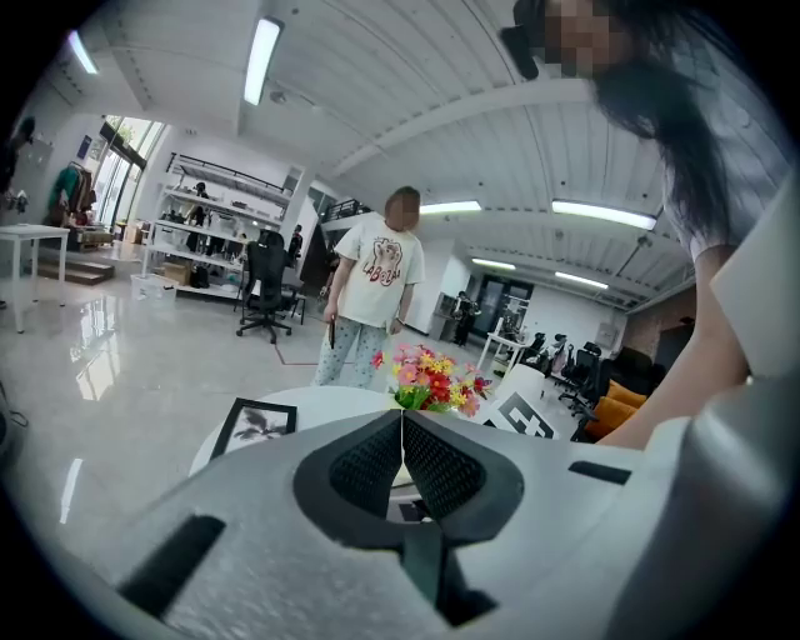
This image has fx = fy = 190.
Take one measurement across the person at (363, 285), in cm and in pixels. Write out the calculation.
True size ≈ 48.2 cm
Edges: (333, 280), (412, 294)
Size in the image = sqrt((412 - 333)^2 + (294 - 280)^2) = 80 px
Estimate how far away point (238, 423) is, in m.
0.211
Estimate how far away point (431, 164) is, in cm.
224.8
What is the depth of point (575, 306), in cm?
411.4
